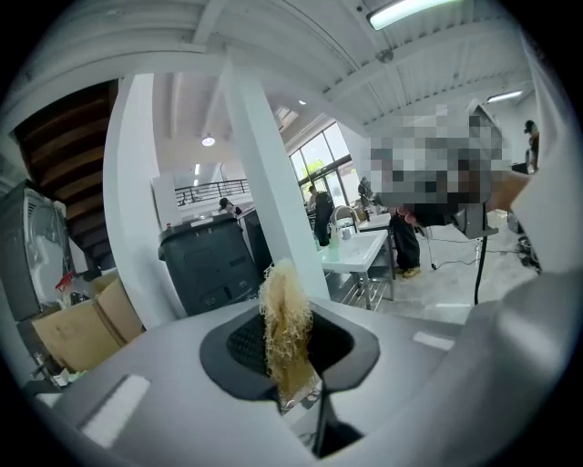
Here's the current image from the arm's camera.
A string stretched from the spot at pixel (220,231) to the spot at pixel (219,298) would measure 41.8 centimetres.
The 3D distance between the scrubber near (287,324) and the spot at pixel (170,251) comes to 85.1 centimetres.
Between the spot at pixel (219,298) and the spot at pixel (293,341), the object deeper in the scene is the spot at pixel (219,298).
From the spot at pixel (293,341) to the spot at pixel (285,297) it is 3.0 centimetres.
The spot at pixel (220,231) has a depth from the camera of 81.6 centimetres.
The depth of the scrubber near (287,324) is 7.7 centimetres.
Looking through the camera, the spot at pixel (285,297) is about 8.4 centimetres away.
